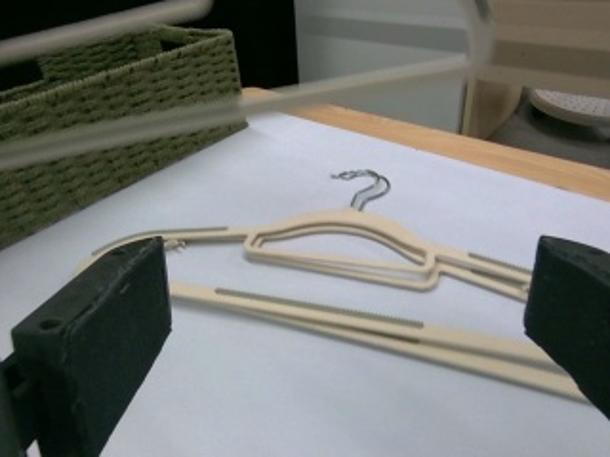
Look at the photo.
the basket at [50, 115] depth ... 38.5 cm
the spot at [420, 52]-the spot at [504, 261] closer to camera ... the spot at [504, 261]
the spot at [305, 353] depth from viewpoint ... 26.7 cm
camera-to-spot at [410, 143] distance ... 52.1 cm
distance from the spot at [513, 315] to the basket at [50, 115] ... 42.4 cm
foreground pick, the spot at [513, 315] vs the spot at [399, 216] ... the spot at [513, 315]
